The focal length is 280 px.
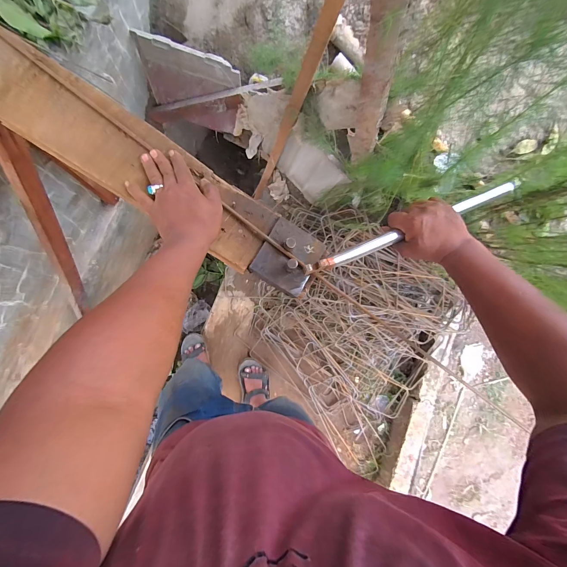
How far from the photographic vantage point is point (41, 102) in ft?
1.366

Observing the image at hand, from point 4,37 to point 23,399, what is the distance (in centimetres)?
54.1

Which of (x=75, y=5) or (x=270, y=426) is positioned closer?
(x=270, y=426)

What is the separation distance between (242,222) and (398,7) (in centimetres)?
43.7

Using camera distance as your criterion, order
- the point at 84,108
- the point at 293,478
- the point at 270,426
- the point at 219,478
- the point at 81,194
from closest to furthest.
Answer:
1. the point at 219,478
2. the point at 293,478
3. the point at 270,426
4. the point at 84,108
5. the point at 81,194

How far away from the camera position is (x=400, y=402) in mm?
1257

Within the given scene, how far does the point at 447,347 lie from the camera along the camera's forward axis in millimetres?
1136

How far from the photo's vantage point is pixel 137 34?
1007mm

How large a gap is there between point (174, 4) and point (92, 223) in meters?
0.904

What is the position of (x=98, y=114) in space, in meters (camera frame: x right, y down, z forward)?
(-0.277, -0.254, 0.423)

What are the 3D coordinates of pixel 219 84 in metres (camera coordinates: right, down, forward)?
(-0.243, -0.751, 1.065)

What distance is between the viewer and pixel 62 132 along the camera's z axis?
414 millimetres

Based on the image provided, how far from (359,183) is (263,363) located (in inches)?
33.88

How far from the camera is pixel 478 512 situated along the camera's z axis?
1016 mm

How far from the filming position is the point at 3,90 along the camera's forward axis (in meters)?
0.413

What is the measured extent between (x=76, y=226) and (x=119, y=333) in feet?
3.994

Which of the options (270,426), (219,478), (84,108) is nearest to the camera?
(219,478)

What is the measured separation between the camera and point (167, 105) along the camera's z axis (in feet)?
4.186

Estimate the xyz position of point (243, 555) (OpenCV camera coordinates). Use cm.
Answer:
(-2.6, 17.6, 18.2)

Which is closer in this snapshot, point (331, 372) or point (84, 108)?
point (84, 108)

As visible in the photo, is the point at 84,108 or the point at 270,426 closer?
the point at 270,426

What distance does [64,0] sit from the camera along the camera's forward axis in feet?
2.654

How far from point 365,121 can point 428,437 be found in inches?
48.17
